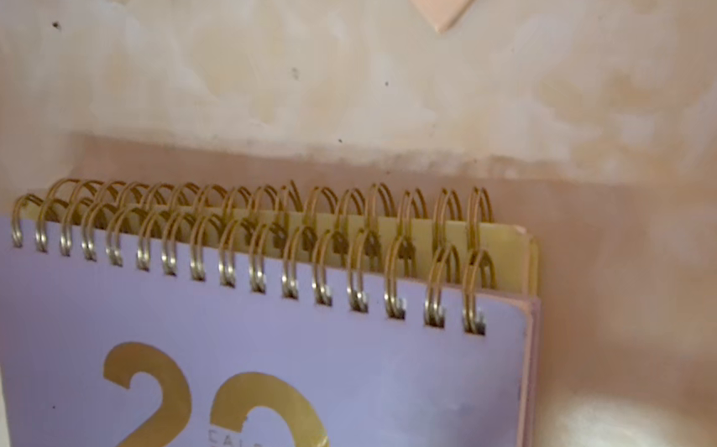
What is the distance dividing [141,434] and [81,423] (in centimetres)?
2.1

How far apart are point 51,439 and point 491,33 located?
153mm

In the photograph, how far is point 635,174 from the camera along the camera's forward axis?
0.11 m

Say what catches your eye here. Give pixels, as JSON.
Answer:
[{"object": "yellow-green calendar", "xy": [513, 252]}]

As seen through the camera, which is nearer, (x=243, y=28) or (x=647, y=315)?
(x=647, y=315)

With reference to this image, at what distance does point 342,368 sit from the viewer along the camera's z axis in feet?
0.38

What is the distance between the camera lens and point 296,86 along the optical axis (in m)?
0.15

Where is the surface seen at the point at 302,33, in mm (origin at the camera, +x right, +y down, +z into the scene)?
(-12, -42, 149)

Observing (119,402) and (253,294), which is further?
(119,402)

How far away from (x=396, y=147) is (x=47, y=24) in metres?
0.12

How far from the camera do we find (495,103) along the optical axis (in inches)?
4.90

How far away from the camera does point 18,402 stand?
17.3cm

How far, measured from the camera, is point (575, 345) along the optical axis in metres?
0.12

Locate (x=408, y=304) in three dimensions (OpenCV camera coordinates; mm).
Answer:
(10, 15, 108)

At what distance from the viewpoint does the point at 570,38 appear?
0.12 metres

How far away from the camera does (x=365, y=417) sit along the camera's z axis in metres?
0.12

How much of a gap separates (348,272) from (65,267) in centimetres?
8.0

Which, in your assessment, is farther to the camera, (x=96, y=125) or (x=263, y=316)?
(x=96, y=125)
